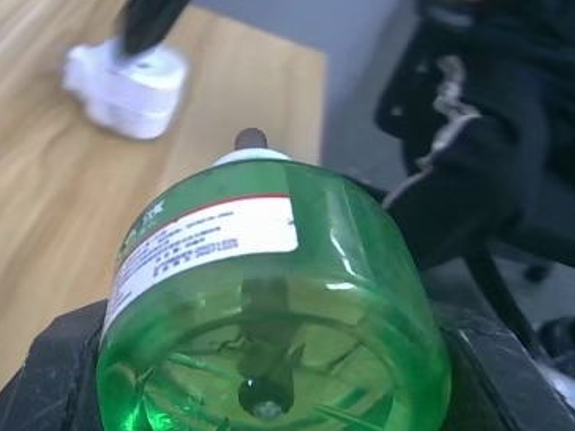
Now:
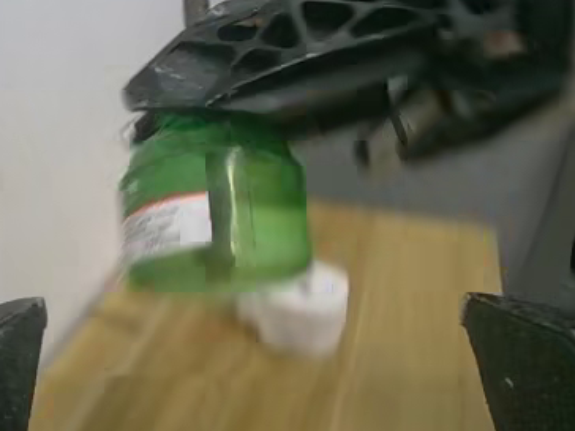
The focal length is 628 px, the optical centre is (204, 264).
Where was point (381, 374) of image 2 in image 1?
[204, 161]
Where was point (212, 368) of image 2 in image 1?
[34, 131]
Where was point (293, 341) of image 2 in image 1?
[122, 117]
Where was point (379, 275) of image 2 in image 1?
[215, 71]
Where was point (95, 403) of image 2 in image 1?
out of view
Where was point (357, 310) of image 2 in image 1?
[189, 99]
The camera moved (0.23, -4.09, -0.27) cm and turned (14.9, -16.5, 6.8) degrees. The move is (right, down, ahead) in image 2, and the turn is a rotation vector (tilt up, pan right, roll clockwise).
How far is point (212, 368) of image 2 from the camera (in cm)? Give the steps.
Same point in image 1: (34, 131)
Lens distortion: small
Corrected for the turn = (34, 131) rotated by (-14.9, 16.5, -6.8) degrees = (216, 308)
Disparity in y = 308 - 368 = -60 px
Pixels from centre = 308 - 264 = 44 px
Depth = (focal length · move down - pixels from centre · move ahead) / disparity = (628 · (-4.09) - 44 · (-0.27)) / (-60) = (-2568.52 - (-11.88)) / (-60) = -2556.64 / (-60) = 42.6 cm
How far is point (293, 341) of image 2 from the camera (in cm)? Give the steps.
Same point in image 1: (122, 117)
Lens distortion: small
Corrected for the turn = (122, 117) rotated by (-14.9, 16.5, -6.8) degrees = (298, 283)
Disparity in y = 283 - 341 = -58 px
Pixels from centre = 283 - 264 = 19 px
Depth = (focal length · move down - pixels from centre · move ahead) / disparity = (628 · (-4.09) - 19 · (-0.27)) / (-58) = (-2568.52 - (-5.13)) / (-58) = -2563.39 / (-58) = 44.2 cm
